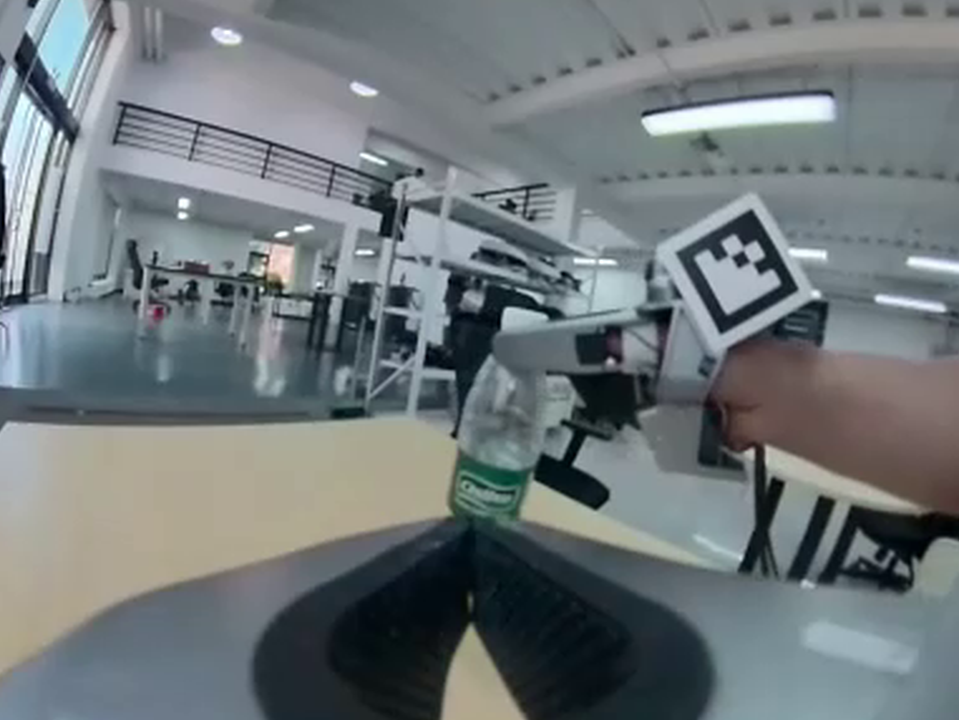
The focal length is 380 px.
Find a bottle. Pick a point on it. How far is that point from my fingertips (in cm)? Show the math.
Where the fingertips would meet: pixel (485, 514), depth ≈ 11.0 cm
Bottle: pixel (499, 454), depth ≈ 26.1 cm
Ahead = object depth − fingertip depth = 26.1 − 11.0 = 15.1 cm
Right of the fingertips ≈ 2.1 cm
Down from the fingertips ≈ 2.8 cm
Straight-line distance = √(ahead² + right² + down²) = √(15.1² + 2.1² + 2.8²) = 15.5 cm
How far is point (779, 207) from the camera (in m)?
3.254
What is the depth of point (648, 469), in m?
2.960
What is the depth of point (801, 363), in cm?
18.3
